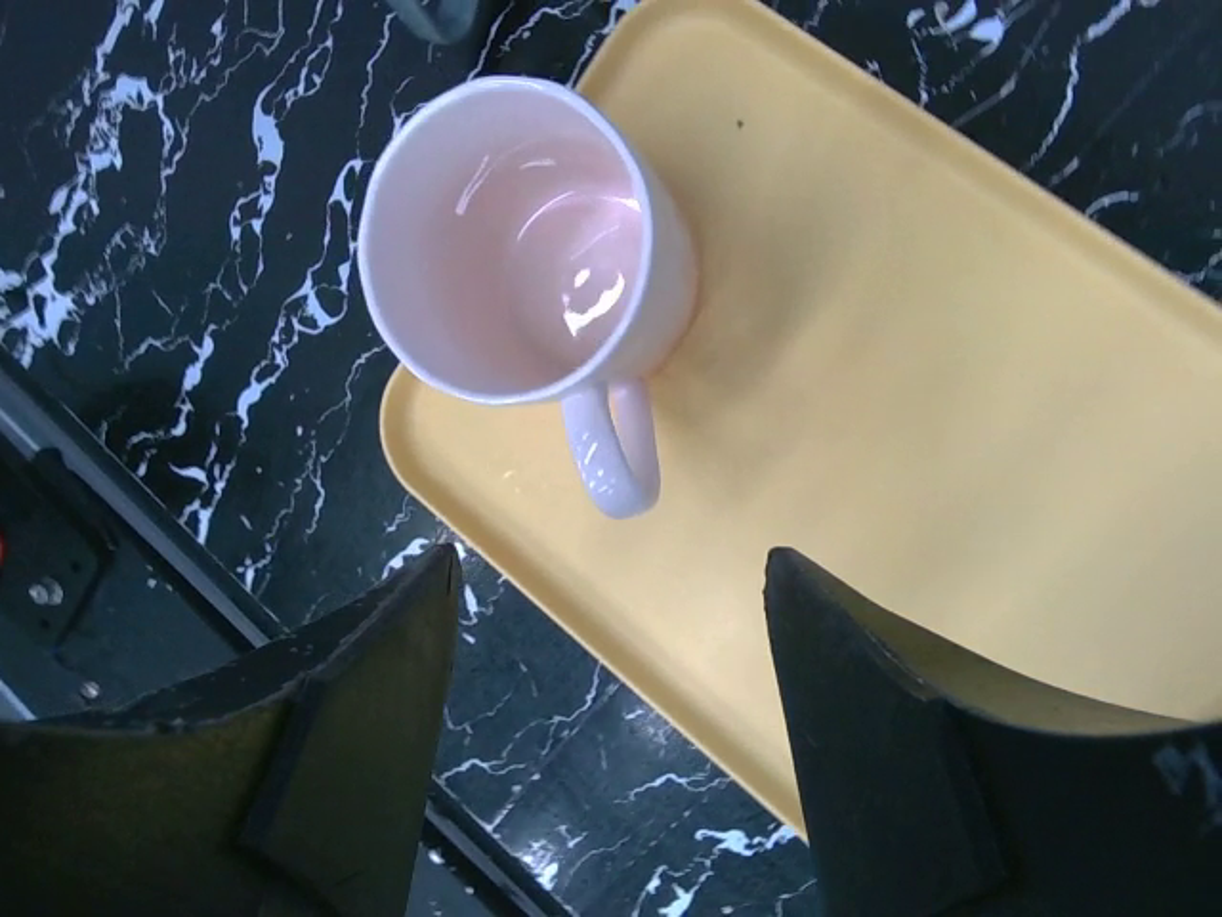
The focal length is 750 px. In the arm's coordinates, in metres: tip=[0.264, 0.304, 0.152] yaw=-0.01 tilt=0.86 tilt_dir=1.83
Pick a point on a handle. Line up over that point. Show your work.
Handle: pixel (613, 447)
Spot straight below the gripper: (723, 501)
Gap right in the picture ≈ -0.018 m
Gap up in the picture ≈ 0.022 m
Picture right, in the arm's axes = (cos(yaw), sin(yaw)) = (cos(-0.01), sin(-0.01)) = (1.000, -0.010)
Picture up, in the arm's axes = (-sin(yaw), cos(yaw)) = (0.010, 1.000)
Move = gap right · picture right + gap up · picture up = -0.018 · (1.000, -0.010) + 0.022 · (0.010, 1.000) = (-0.018, 0.022) m
Target = tip + move = (0.264, 0.304) + (-0.018, 0.022) = (0.246, 0.326) m
Length of the move = √((-0.018)² + 0.022²) = 0.028 m
Lined up before the move (within 0.02 m)? 0.028 ≥ 0.02, so no
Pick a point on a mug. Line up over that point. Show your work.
Mug: pixel (527, 258)
Spot straight below the gripper: (723, 501)
Gap right in the picture ≈ -0.074 m
Gap up in the picture ≈ 0.092 m
Picture right, in the arm's axes = (cos(yaw), sin(yaw)) = (cos(-0.01), sin(-0.01)) = (1.000, -0.010)
Picture up, in the arm's axes = (-sin(yaw), cos(yaw)) = (0.010, 1.000)
Move = gap right · picture right + gap up · picture up = -0.074 · (1.000, -0.010) + 0.092 · (0.010, 1.000) = (-0.073, 0.093) m
Target = tip + move = (0.264, 0.304) + (-0.073, 0.093) = (0.191, 0.397) m
Length of the move = √((-0.073)² + 0.093²) = 0.118 m
Lined up before the move (within 0.02 m)? 0.118 ≥ 0.02, so no
